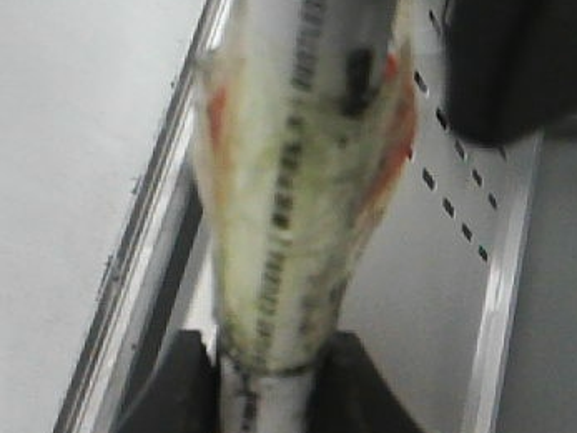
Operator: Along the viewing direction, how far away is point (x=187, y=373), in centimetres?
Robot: Approximately 9.8 centimetres.
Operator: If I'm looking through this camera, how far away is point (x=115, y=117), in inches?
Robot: Approximately 8.8 inches.
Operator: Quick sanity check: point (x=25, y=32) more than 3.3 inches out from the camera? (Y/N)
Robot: Y
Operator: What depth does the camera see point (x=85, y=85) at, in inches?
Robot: It's 8.3 inches away.
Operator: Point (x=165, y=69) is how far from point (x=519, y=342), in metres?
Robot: approx 0.850 metres
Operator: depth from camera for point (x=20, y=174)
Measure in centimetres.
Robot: Point (x=20, y=174) sits about 19.6 centimetres away.
